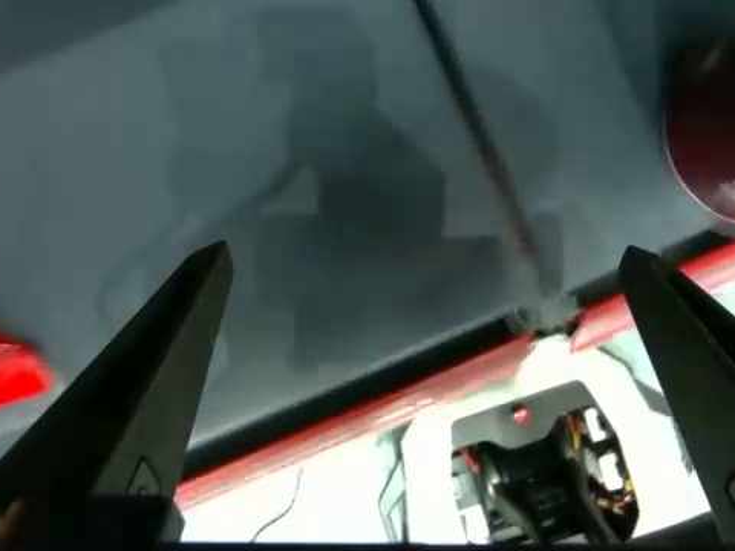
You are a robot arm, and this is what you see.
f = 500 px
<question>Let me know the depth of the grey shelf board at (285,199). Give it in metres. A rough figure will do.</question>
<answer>about 0.17 m</answer>
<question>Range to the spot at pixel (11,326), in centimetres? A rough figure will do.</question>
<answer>about 17 cm</answer>
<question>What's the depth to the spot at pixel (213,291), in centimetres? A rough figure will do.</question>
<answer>about 12 cm</answer>
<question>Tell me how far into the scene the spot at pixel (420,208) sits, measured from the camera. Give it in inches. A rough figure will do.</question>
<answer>about 7 in</answer>
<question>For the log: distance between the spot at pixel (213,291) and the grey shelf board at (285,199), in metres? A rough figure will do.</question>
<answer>about 0.06 m</answer>
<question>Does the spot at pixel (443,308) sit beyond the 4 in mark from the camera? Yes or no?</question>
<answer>yes</answer>
